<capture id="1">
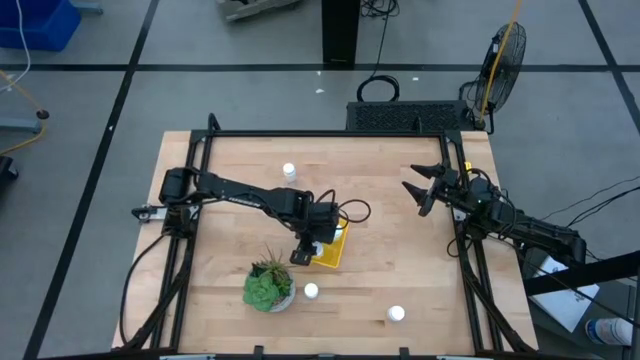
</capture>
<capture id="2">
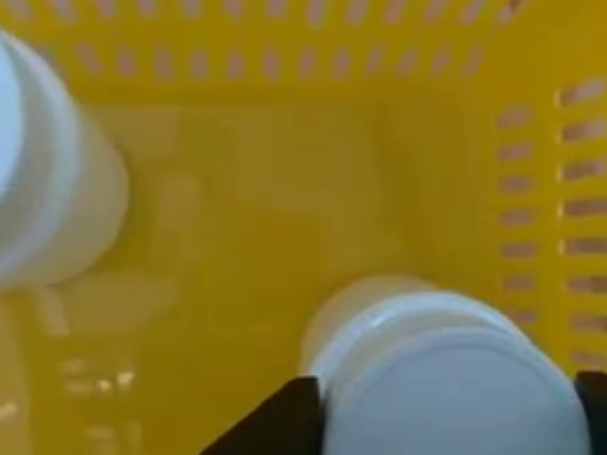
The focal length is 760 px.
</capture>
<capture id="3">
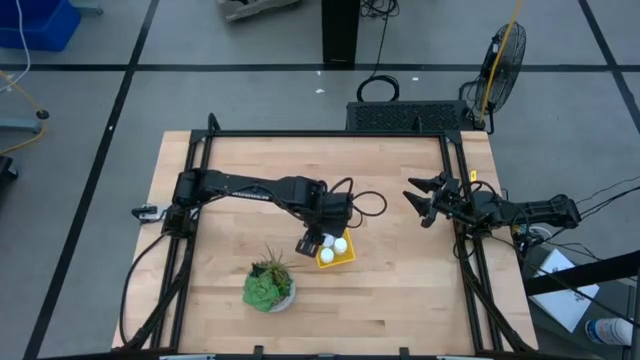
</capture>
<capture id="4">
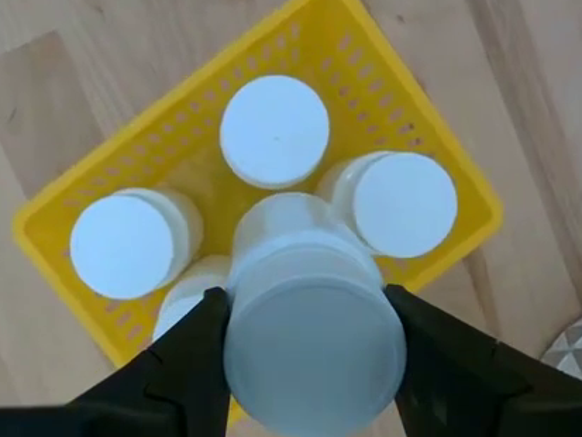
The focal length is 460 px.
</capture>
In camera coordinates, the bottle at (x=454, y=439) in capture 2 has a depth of 3.7 inches.
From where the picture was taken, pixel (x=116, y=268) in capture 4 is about 5.7 inches away.
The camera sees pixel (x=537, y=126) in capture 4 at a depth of 9.1 inches.
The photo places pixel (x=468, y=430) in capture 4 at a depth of 2.7 inches.
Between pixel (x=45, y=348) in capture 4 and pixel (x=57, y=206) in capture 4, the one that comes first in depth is pixel (x=57, y=206) in capture 4.
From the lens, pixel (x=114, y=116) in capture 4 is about 8.4 inches away.
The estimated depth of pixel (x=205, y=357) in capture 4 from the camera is 2.8 inches.
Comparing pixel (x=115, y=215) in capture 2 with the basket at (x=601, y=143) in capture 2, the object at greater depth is pixel (x=115, y=215) in capture 2.
